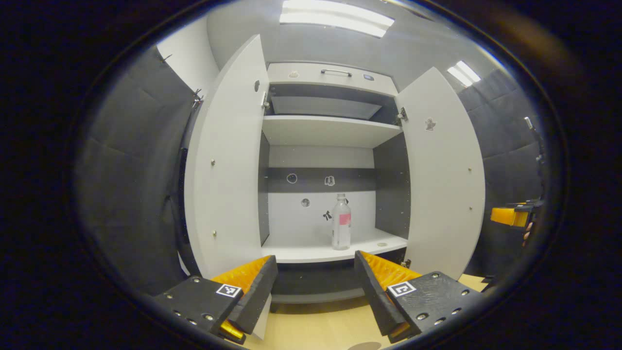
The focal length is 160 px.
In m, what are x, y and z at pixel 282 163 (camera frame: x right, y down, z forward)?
(-0.131, -0.073, 0.686)

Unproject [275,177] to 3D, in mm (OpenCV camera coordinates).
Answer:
(-160, -1, 671)

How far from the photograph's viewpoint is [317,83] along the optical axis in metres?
0.477

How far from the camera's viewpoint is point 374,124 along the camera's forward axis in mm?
485

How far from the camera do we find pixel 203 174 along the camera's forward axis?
14.6 cm

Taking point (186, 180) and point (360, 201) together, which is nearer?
point (186, 180)

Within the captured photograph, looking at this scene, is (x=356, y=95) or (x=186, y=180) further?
(x=356, y=95)

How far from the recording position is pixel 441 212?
29.9cm

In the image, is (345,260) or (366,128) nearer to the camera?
(366,128)

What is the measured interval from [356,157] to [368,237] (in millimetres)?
419

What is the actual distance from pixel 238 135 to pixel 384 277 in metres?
0.309

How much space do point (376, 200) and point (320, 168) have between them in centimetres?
32.2

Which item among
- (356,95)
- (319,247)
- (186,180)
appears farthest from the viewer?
(356,95)

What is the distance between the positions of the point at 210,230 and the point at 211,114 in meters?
0.161

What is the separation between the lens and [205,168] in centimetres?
15.0

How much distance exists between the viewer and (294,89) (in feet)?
1.668

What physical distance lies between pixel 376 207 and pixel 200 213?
0.725 metres

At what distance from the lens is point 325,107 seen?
0.653m

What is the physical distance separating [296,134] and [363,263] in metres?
0.556

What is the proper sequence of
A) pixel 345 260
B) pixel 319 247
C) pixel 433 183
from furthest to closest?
pixel 345 260 > pixel 319 247 > pixel 433 183

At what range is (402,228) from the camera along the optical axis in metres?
0.478

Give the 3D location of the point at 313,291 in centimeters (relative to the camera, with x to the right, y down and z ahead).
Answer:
(0.5, 46.0, 40.7)

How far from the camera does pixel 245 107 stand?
0.273 metres
